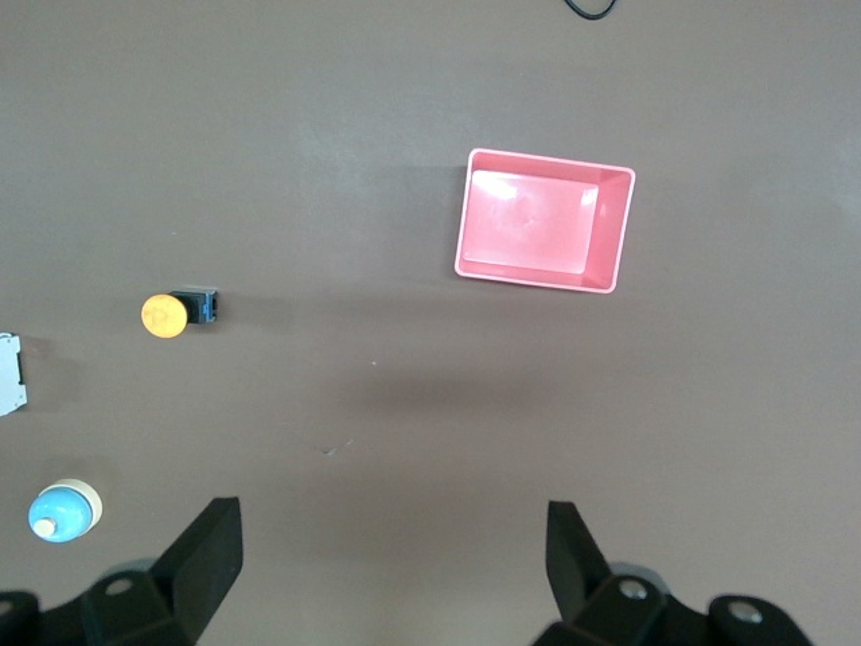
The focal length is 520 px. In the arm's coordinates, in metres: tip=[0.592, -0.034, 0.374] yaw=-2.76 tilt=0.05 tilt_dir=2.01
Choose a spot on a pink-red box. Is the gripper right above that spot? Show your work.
Pink-red box: at (611, 238)
Going straight down, the gripper lands at: (418, 323)
Gap right in the image ≈ 0.180 m
Gap up in the image ≈ 0.084 m
Image right, in the arm's axes = (cos(yaw), sin(yaw)) = (cos(-2.76), sin(-2.76)) = (-0.928, -0.372)
Image up, in the arm's axes = (-sin(yaw), cos(yaw)) = (0.372, -0.928)
Move = gap right * image right + gap up * image up = 0.180 * (-0.928, -0.372) + 0.084 * (0.372, -0.928) = (-0.136, -0.145) m
Target = tip + move = (0.592, -0.034) + (-0.136, -0.145) = (0.456, -0.179) m
Length of the move = sqrt((-0.136)^2 + (-0.145)^2) = 0.199 m
Lined up (within 0.02 m)? 0.199 >= 0.02, so no
